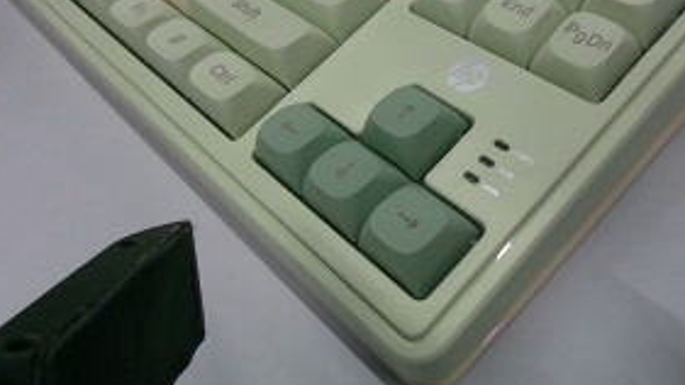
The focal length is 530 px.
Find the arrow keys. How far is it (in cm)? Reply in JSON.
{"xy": [362, 169], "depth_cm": 11.0}
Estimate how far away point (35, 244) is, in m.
0.153
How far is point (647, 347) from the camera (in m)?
0.111
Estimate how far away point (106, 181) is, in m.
0.161
